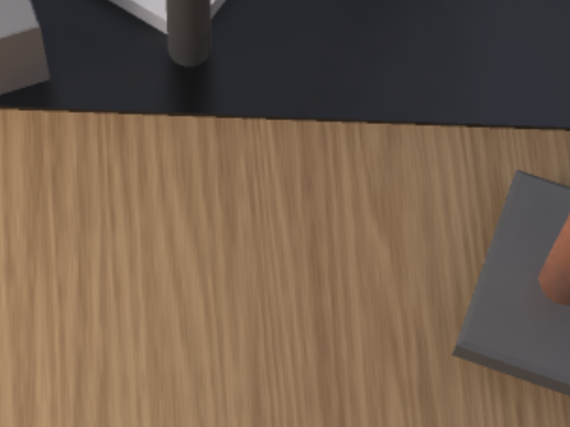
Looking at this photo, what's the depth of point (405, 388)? around 60.9 centimeters
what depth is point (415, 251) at around 62.9 centimeters
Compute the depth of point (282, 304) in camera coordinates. around 61.9 centimeters
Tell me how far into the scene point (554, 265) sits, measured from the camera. around 58.8 centimeters
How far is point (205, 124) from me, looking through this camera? around 64.6 centimeters
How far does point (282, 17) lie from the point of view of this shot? around 66.2 centimeters
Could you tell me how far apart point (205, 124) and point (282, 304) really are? around 7.9 centimeters
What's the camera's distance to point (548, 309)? around 60.7 centimeters
